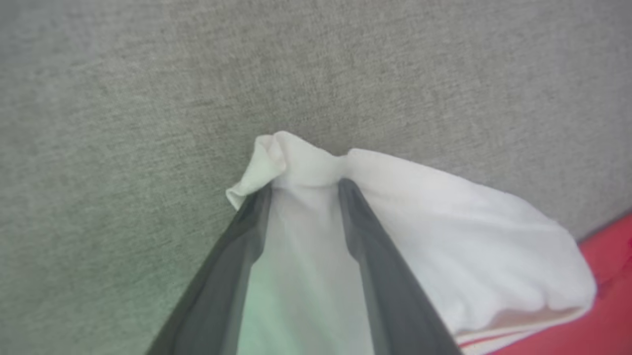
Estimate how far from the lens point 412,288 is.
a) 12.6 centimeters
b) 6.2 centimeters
b
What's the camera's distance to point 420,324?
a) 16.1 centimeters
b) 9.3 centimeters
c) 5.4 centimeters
c
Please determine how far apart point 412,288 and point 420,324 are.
0.9 centimeters
